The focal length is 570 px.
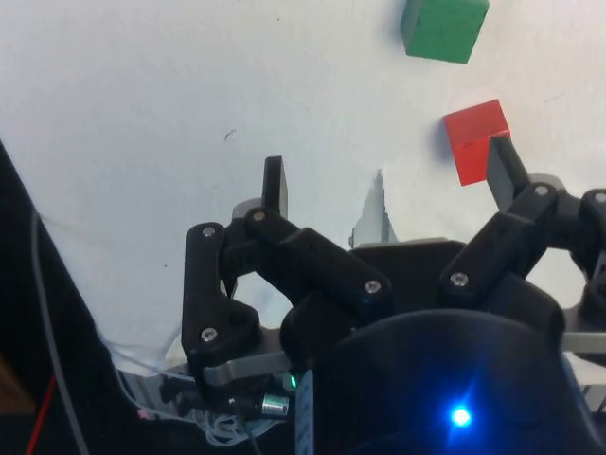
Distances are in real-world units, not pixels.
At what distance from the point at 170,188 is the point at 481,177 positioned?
31.1 centimetres

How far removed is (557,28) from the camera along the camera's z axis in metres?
0.478

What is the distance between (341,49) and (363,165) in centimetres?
12.6

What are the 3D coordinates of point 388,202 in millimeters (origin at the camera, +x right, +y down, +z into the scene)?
(89, -38, 610)

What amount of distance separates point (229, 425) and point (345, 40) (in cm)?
66.4

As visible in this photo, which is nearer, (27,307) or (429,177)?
(429,177)

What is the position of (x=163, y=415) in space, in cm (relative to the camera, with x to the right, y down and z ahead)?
(-23.2, 29.1, 95.0)

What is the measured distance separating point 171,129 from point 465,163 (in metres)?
0.275

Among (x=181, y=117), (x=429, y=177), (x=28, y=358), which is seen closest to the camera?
(x=181, y=117)

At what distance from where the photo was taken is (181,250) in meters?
0.671

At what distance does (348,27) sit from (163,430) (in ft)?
2.612

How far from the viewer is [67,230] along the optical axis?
652mm

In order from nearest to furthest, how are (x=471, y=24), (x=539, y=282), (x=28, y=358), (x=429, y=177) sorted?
(x=471, y=24)
(x=429, y=177)
(x=539, y=282)
(x=28, y=358)

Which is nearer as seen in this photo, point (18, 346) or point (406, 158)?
point (406, 158)

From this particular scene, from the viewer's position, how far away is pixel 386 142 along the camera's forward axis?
1.835 ft

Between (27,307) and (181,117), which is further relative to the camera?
(27,307)

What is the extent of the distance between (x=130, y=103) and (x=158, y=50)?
6.4 cm

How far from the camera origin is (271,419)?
2.889 feet

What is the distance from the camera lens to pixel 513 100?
0.526m

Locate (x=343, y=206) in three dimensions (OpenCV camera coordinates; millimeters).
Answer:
(41, -34, 618)

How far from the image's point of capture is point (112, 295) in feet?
2.401

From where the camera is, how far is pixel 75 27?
19.02 inches

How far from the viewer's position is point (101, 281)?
28.06 inches
